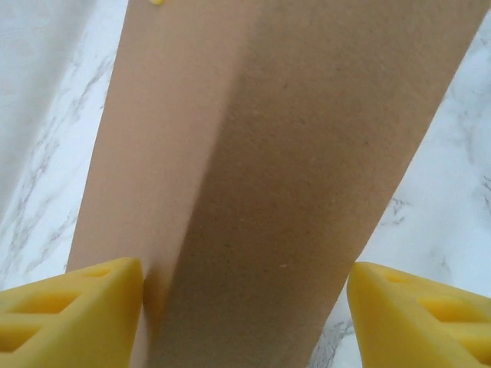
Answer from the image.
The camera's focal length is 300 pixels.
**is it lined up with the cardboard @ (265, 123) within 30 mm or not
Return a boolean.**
false

